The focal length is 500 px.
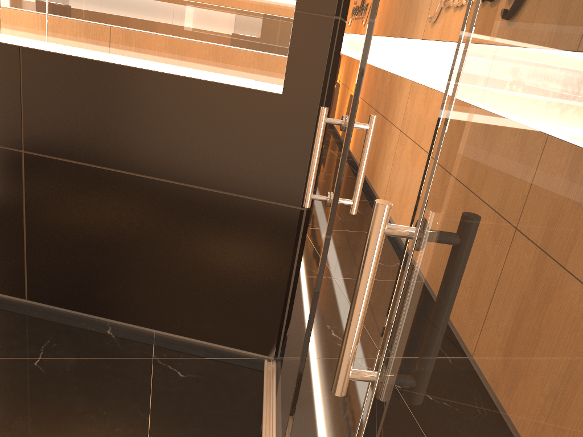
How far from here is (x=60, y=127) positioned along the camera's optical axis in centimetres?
252

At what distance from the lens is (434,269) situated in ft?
1.84

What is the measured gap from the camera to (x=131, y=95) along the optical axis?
94.8 inches

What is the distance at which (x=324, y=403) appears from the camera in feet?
8.41

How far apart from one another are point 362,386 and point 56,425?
1508 millimetres

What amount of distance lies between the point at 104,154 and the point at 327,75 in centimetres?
120

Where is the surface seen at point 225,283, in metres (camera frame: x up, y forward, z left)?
(-0.34, 2.66, 0.35)

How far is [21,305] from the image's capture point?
9.61ft

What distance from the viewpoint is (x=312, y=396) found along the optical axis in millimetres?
2598

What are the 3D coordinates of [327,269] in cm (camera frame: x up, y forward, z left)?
(-41, 405, -29)

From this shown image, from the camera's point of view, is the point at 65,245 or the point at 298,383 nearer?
the point at 298,383

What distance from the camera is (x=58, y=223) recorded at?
8.85 feet

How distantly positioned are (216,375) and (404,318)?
7.14ft

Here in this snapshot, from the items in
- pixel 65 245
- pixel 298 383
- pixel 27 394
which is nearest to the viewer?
pixel 298 383

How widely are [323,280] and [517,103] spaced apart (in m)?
3.48

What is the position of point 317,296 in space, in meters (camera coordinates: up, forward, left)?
(-0.25, 1.64, -0.08)

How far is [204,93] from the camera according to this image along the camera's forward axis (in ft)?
7.71

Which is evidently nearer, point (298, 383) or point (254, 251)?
point (298, 383)

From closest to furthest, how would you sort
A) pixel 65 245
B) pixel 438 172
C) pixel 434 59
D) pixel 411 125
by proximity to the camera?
pixel 438 172, pixel 65 245, pixel 434 59, pixel 411 125

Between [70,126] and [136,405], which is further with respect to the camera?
[70,126]

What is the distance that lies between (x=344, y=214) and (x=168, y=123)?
10.5 ft

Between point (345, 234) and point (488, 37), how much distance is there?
14.3 ft

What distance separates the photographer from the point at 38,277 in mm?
2831
